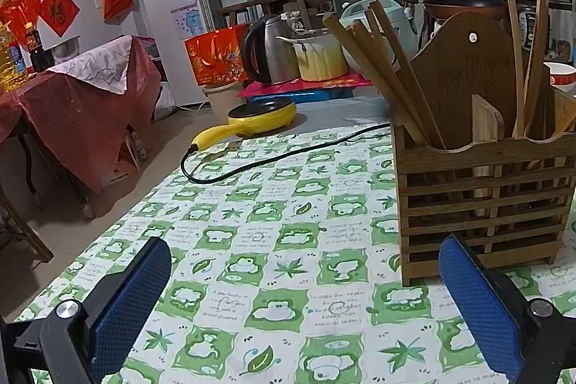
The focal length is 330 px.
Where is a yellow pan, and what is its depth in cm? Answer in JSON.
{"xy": [261, 116], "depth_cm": 66.5}
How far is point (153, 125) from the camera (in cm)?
247.3
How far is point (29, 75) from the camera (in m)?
1.075
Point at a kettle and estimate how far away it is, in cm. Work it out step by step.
Location: (267, 57)
Opposite edges: (241, 56), (293, 46)
Size in the image = √((293 - 241)² + (56 - 46)²) = 53 px
Actual size ≈ 16.4 cm
Distance from the camera = focal length × actual size / size in the image = 330 × 16.4 / 53 = 102.1 cm
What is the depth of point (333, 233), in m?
0.318
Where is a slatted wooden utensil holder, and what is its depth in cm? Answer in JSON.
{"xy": [480, 191], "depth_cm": 20.7}
